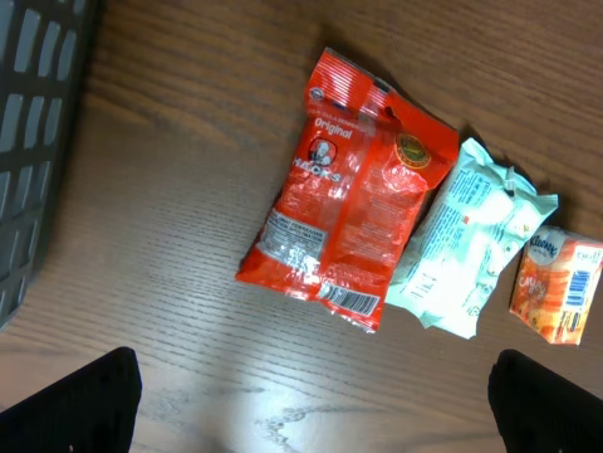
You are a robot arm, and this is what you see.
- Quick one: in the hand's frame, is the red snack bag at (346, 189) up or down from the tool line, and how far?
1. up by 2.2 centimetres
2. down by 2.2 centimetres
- 2. down by 2.2 centimetres
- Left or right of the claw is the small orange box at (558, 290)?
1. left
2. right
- 2. right
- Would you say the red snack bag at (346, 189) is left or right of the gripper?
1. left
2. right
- 2. right
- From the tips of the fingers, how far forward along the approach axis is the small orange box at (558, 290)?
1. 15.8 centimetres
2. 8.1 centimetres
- 1. 15.8 centimetres
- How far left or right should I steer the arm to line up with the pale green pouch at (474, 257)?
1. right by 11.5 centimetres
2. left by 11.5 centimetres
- 1. right by 11.5 centimetres
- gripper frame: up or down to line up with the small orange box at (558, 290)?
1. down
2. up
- 1. down
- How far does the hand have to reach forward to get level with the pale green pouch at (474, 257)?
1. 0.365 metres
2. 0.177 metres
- 2. 0.177 metres
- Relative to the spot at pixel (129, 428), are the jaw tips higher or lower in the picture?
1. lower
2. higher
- 2. higher
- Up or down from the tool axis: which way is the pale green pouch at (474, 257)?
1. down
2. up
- 1. down
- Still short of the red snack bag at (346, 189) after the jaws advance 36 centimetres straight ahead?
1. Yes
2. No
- 2. No
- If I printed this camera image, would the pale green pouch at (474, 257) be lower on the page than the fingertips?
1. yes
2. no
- 2. no
